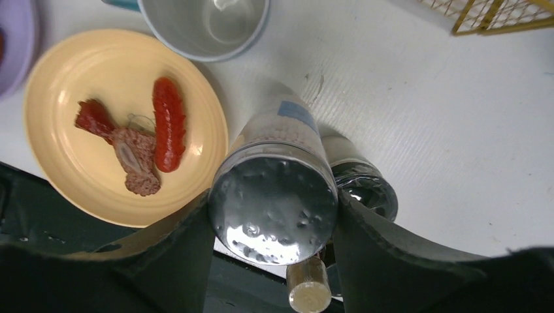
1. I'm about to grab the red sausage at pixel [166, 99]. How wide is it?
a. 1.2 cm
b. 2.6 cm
b
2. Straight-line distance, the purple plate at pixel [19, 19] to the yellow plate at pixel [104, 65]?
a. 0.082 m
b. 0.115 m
a
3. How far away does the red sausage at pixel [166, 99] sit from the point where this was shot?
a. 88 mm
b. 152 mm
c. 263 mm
c
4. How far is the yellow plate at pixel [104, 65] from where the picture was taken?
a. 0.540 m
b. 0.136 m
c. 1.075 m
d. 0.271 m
d
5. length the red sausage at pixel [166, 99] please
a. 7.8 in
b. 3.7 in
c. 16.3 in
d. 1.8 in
b
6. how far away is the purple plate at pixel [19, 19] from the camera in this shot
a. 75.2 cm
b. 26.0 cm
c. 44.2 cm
b
